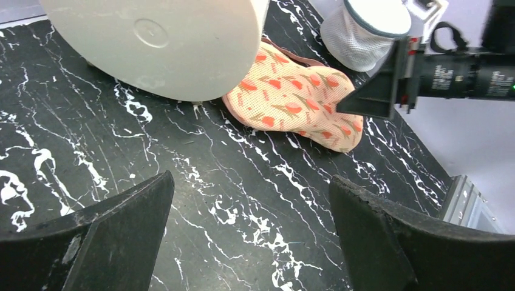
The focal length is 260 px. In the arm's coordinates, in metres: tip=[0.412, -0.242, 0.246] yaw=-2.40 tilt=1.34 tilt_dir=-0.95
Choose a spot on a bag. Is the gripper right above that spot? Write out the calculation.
Bag: pixel (285, 98)
Going straight down, the gripper lands at: (169, 229)
Gap right in the image ≈ 0.148 m
Gap up in the image ≈ 0.214 m
Image right, in the arm's axes = (cos(yaw), sin(yaw)) = (cos(-2.40), sin(-2.40)) = (-0.737, -0.675)
Image up, in the arm's axes = (-sin(yaw), cos(yaw)) = (0.675, -0.737)
Move = gap right · image right + gap up · image up = 0.148 · (-0.737, -0.675) + 0.214 · (0.675, -0.737) = (0.035, -0.258) m
Target = tip + move = (0.412, -0.242) + (0.035, -0.258) = (0.447, -0.500) m
Length of the move = √(0.035² + (-0.258)²) = 0.260 m
Lined up (within 0.02 m)? 0.260 ≥ 0.02, so no
